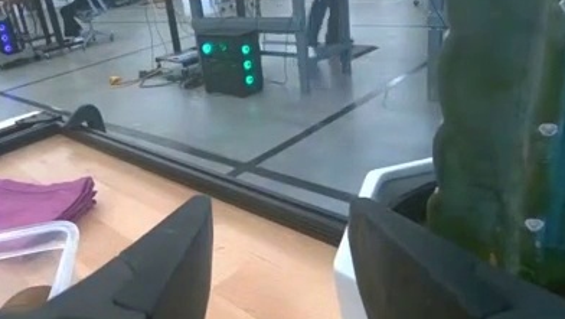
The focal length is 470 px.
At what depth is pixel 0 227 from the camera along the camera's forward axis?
0.46 meters

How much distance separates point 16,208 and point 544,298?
21.23 inches

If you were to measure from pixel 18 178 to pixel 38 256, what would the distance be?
13.72 inches

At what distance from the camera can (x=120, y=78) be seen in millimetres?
4152

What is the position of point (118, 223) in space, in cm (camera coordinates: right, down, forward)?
(-17.6, 6.8, 48.8)

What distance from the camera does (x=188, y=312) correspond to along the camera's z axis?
8.3cm

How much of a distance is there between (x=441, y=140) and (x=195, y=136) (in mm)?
2911

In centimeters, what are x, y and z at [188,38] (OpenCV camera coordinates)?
(-92.5, -117.9, 446.1)

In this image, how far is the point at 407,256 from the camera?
0.08 metres

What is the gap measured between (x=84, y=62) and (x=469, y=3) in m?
4.71

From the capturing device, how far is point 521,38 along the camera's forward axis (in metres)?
0.14

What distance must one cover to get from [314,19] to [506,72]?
3.74 meters

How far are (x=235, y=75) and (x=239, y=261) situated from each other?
10.820ft

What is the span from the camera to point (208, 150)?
9.068 feet

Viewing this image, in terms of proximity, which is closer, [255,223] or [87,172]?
[255,223]

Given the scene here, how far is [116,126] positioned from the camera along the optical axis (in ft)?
10.90

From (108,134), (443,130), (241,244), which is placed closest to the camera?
(443,130)

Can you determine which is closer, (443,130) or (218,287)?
(443,130)

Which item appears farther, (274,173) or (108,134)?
(274,173)

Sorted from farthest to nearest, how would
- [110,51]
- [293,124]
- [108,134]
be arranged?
[110,51] → [293,124] → [108,134]

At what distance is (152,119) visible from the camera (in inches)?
134.74

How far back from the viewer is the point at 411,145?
2552 millimetres

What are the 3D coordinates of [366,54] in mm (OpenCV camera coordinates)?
(735, -937, 4231)
